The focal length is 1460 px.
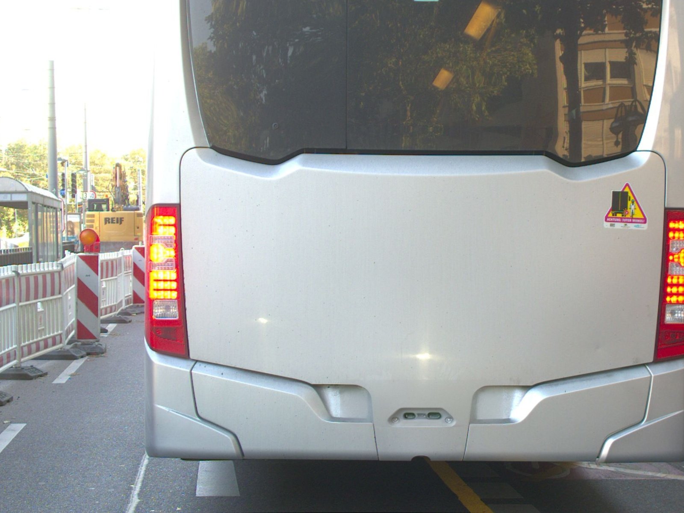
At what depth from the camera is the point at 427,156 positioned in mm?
6439

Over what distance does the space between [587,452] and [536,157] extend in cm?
131

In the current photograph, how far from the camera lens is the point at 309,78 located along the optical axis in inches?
254

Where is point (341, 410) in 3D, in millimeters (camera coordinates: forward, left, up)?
(6503, 3, -678)

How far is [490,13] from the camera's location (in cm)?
649

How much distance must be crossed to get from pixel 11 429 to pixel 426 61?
5.70 m

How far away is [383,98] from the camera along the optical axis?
21.2 feet

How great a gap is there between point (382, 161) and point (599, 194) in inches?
37.9

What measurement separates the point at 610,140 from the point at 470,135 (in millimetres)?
614

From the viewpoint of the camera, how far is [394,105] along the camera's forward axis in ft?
21.1

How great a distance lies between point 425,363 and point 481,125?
1.08 meters

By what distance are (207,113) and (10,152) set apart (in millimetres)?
34129

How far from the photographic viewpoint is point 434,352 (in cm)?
646

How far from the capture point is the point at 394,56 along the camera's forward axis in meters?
6.48

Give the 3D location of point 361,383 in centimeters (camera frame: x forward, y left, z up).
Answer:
(650, -9, -56)

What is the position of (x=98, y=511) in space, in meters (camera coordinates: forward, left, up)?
(7.56, 1.26, -1.30)

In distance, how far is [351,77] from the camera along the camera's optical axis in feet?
21.2

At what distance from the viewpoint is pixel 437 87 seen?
6.41 metres
